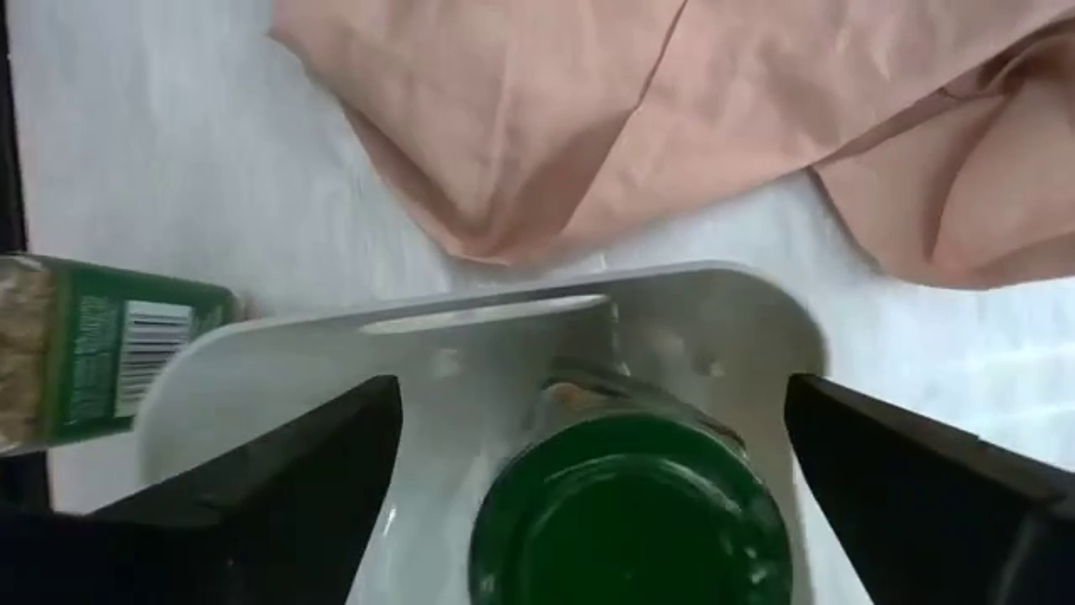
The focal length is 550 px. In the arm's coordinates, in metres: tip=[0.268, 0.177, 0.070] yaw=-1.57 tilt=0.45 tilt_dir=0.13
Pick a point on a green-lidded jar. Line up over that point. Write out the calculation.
Green-lidded jar: pixel (98, 321)
Where the gripper would land: (593, 377)
Offset right in the picture ≈ -0.115 m
Offset up in the picture ≈ 0.015 m
Picture right, in the arm's axes = (cos(yaw), sin(yaw)) = (cos(-1.57), sin(-1.57)) = (0.001, -1.000)
Picture up, in the arm's axes = (-sin(yaw), cos(yaw)) = (1.000, 0.001)
Move = offset right * picture right + offset up * picture up = -0.115 * (0.001, -1.000) + 0.015 * (1.000, 0.001) = (0.015, 0.115) m
Goal = tip + move = (0.268, 0.177) + (0.015, 0.115) = (0.283, 0.292) m
Distance to move = sqrt(0.015^2 + 0.115^2) = 0.116 m
Lined up to begin with (within 0.02 m)? 0.116 >= 0.02, so no
